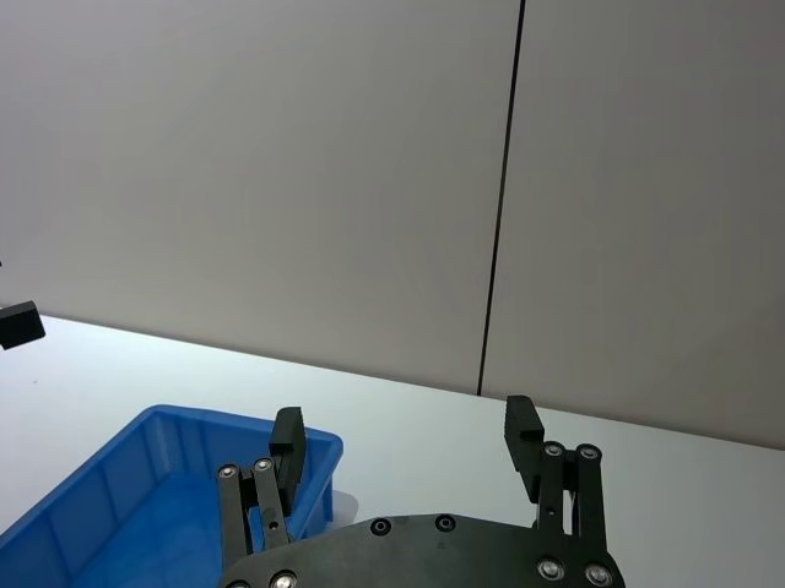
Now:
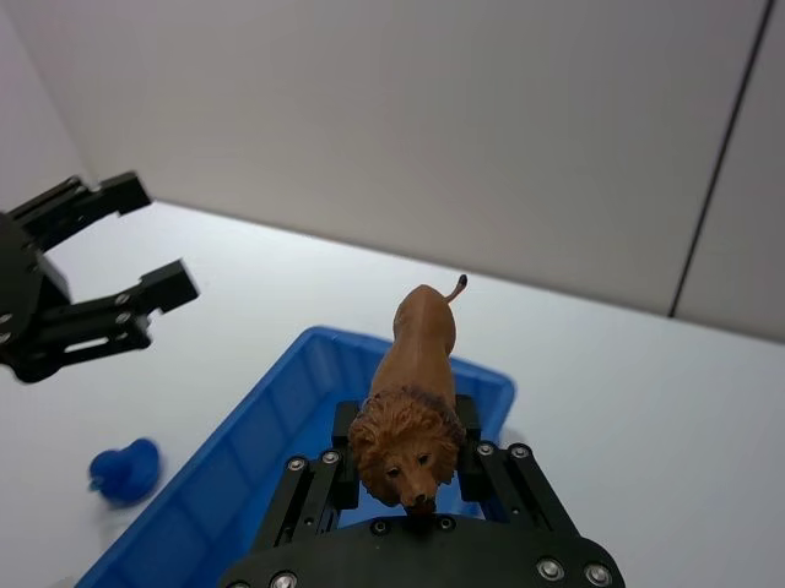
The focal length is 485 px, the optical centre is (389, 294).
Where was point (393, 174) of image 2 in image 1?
[243, 277]
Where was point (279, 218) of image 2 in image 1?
[125, 320]
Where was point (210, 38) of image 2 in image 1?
[71, 149]
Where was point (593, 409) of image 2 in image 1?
[415, 470]
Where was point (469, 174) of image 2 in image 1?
[309, 277]
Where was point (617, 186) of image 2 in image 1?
[426, 286]
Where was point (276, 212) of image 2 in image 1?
[123, 313]
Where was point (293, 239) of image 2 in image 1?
[140, 339]
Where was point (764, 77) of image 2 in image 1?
[509, 210]
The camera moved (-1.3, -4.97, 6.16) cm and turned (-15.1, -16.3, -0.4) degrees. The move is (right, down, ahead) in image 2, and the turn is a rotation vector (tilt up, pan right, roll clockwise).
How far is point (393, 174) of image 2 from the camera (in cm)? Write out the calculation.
Match in image 1: (243, 277)
Lens distortion: small
Without the rotation = (243, 277) rotated by (15.1, 16.3, 0.4) degrees = (383, 147)
Disparity in y = 147 - 174 = -27 px
Pixels from centre = 147 - 294 = -147 px
Depth = (focal length · move down - pixels from centre · move ahead) / disparity = (485 · (-4.97) - (-147) · 6.16) / (-27) = (-2410.45 - (-905.52)) / (-27) = -1504.93 / (-27) = 55.7 cm
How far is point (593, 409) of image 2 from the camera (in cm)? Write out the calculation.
Match in image 1: (415, 470)
Lens distortion: small
Without the rotation = (415, 470) rotated by (15.1, 16.3, 0.4) degrees = (554, 341)
Disparity in y = 341 - 409 = -68 px
Pixels from centre = 341 - 294 = 47 px
Depth = (focal length · move down - pixels from centre · move ahead) / disparity = (485 · (-4.97) - 47 · 6.16) / (-68) = (-2410.45 - 289.52) / (-68) = -2699.97 / (-68) = 39.7 cm
